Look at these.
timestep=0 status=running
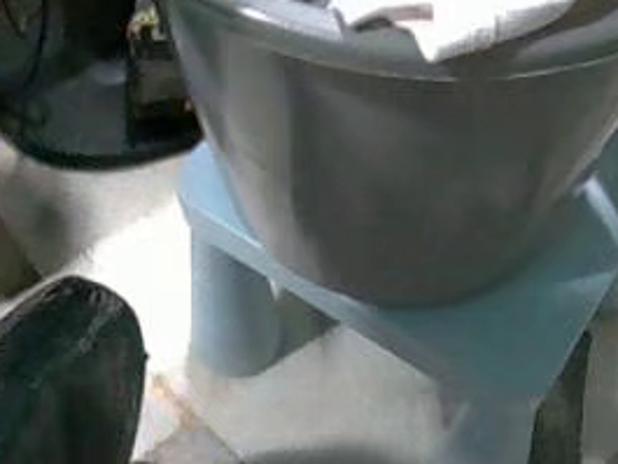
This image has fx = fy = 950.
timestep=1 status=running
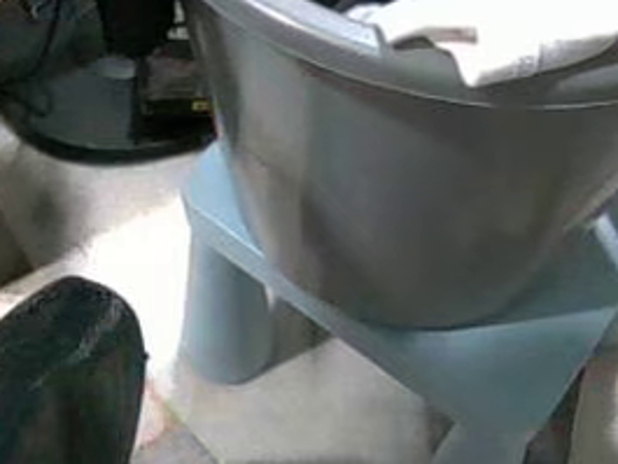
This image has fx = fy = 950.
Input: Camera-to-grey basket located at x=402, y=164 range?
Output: 411 mm
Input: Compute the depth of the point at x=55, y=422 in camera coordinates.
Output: 75 mm
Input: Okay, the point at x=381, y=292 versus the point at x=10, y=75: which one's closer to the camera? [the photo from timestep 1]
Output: the point at x=381, y=292
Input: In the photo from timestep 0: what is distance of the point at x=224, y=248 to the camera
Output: 700 mm
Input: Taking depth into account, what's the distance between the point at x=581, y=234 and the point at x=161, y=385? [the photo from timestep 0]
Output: 433 mm
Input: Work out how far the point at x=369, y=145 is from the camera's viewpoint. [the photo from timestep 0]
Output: 413 mm
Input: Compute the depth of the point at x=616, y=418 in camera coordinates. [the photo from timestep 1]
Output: 855 mm
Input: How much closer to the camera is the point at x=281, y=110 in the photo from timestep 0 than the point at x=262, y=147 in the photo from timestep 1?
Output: 64 mm
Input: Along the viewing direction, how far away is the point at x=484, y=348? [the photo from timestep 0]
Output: 612 mm
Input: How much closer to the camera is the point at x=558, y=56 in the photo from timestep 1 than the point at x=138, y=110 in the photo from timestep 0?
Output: 671 mm
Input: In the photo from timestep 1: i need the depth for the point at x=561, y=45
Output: 309 mm
